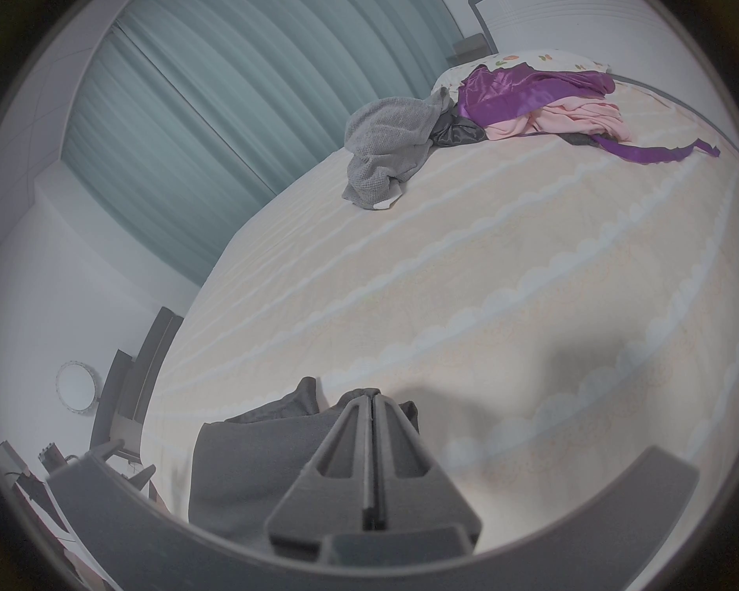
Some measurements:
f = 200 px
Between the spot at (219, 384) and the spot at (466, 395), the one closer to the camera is the spot at (466, 395).
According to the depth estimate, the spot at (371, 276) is 8.2 inches from the camera.
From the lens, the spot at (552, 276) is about 4.3 inches away.
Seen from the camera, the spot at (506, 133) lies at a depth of 8.7 inches.
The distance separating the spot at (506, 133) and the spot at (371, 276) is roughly 12.0 inches.
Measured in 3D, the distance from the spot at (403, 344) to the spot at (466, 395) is 2.2 inches.
